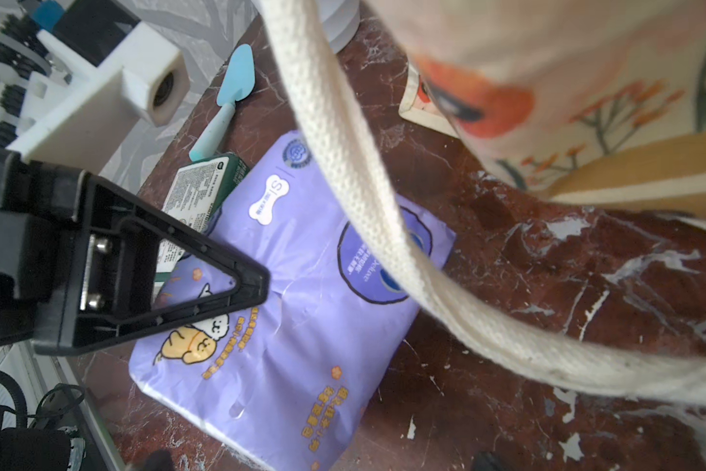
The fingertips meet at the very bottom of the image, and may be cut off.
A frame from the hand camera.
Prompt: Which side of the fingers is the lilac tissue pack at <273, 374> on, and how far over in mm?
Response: Left 21 mm.

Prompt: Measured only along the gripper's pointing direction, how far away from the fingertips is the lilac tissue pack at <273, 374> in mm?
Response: 52 mm.

